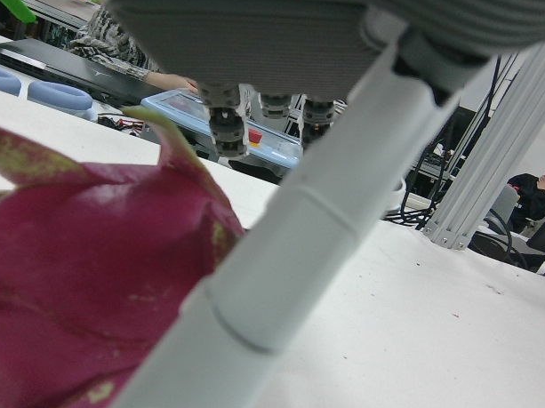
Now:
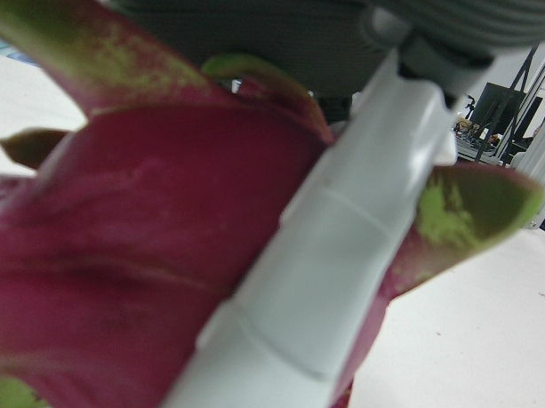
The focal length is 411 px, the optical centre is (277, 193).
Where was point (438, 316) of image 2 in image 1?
[342, 342]
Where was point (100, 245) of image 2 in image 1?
out of view
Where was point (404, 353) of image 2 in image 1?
[301, 380]
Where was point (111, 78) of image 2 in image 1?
moved
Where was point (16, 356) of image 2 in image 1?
out of view
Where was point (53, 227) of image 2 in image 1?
out of view
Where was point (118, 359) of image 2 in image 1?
out of view
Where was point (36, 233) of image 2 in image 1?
out of view
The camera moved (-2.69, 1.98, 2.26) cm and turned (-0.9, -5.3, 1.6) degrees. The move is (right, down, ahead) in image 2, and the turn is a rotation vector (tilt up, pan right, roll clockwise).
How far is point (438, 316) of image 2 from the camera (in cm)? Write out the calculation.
In image 1: (342, 342)
Lens distortion: small
With the camera's turn undone = (342, 342) rotated by (0.9, 5.3, -1.6) degrees = (385, 335)
Parallax in x = 385 - 438 = -53 px
Pixels from centre = 385 - 277 = 108 px
Depth = (focal length * move right - pixels from centre * move ahead) / parallax = (411 * (-2.69) - 108 * 2.26) / (-53) = (-1105.59 - 244.08) / (-53) = -1349.67 / (-53) = 25.5 cm
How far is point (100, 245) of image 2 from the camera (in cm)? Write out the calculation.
In image 1: out of view, so can't triangulate
Depth by eye ~ 6.9 cm
